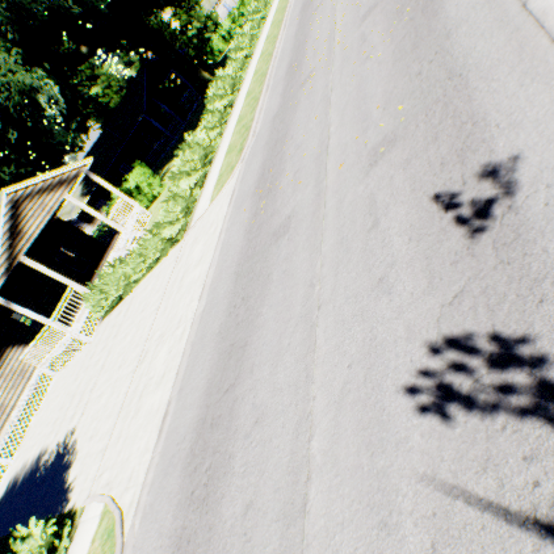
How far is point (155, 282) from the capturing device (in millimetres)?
17034

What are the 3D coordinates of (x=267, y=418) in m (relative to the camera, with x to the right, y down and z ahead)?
(-0.14, 2.15, 6.24)

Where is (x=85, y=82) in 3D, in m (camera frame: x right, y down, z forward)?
(-24.71, -25.15, 58.27)

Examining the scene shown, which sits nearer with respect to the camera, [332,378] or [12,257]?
[332,378]

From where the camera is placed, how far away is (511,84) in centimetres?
597

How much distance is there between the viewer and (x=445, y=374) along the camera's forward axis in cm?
421

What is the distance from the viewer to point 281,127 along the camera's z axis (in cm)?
1437

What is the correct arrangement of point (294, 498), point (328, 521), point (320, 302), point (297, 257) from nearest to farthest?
point (328, 521) < point (294, 498) < point (320, 302) < point (297, 257)

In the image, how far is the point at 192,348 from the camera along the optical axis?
33.2ft

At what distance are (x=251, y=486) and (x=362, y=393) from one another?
85.0 inches

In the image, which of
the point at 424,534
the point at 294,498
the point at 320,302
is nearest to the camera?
the point at 424,534

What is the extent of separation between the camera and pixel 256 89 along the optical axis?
21.4 meters

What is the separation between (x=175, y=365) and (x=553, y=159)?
8747mm

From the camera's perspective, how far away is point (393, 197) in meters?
6.79

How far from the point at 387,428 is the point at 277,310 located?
3.74 m

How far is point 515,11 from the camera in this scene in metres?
6.92

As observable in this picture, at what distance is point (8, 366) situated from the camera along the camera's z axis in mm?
22691

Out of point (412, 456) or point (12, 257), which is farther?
point (12, 257)

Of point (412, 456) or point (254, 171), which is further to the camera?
point (254, 171)

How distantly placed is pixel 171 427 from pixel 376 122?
25.0 feet

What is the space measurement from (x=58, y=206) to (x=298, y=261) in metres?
20.2

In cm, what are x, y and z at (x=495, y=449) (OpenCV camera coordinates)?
(188, 149, 341)

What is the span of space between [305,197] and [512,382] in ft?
22.3
